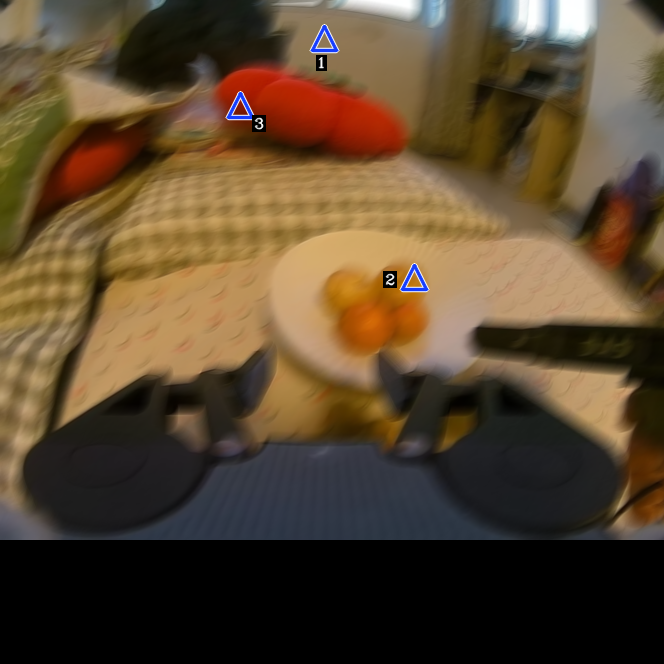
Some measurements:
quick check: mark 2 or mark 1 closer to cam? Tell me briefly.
Pretty sure it's mark 2.
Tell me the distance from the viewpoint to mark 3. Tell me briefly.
Depth: 41.5 centimetres.
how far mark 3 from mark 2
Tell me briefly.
Looks like 37.1 centimetres.
